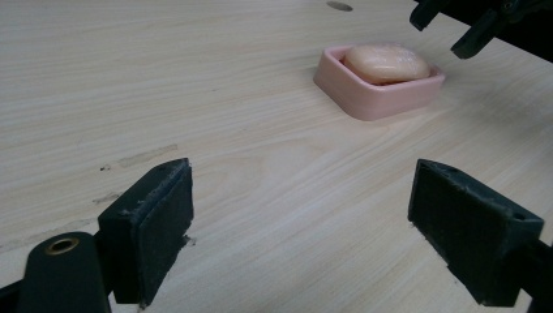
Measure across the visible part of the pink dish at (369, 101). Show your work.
Actual size: about 12.7 cm
Edge pixels: (316, 73), (430, 100)
Apparent size = sqrt((430 - 316)^2 + (100 - 73)^2) = 117 px
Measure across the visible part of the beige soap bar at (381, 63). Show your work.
Actual size: about 8.4 cm
Edge pixels: (344, 63), (425, 63)
Apparent size = 425 - 344 = 81 px
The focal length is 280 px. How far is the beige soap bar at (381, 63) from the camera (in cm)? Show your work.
Depth = focal length * actual size / apparent size = 280 * 8.4 / 81 = 29.0 cm
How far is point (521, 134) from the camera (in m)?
0.305
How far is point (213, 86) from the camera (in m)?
0.268
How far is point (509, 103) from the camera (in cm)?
35.3
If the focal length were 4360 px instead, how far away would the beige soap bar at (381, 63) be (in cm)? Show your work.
Depth = focal length * actual size / apparent size = 4360 * 8.4 / 81 = 452.1 cm
